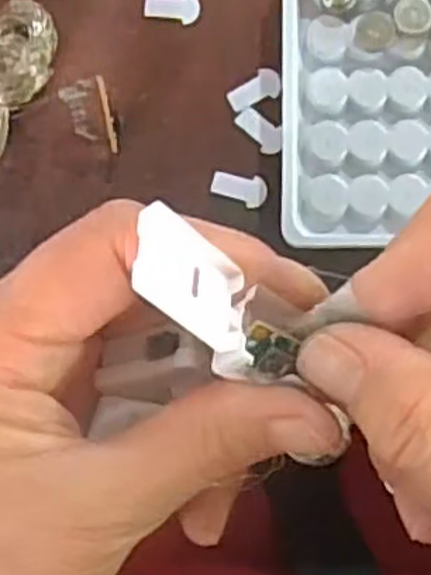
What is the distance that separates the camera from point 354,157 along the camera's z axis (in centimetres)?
25.1

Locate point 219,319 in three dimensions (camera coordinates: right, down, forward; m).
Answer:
(0.001, 0.006, 0.171)

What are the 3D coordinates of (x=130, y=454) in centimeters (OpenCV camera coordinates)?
(-1.8, 3.5, 17.9)

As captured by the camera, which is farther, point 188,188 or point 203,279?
point 188,188

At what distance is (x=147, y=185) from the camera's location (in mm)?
271

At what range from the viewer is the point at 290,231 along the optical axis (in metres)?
0.25

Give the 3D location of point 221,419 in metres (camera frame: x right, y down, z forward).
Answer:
(0.001, 0.027, 0.175)

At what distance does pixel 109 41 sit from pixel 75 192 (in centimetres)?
4.9

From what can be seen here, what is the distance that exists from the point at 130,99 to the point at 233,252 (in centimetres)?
11.6

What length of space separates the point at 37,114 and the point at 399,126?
11.3cm

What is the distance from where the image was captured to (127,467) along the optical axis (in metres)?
0.18

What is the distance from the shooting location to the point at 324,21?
25.4 cm

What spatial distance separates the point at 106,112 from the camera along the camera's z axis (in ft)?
0.85

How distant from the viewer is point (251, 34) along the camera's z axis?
0.27 metres

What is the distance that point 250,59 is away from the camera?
272mm

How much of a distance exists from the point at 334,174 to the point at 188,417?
0.10 metres

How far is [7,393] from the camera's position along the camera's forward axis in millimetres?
176
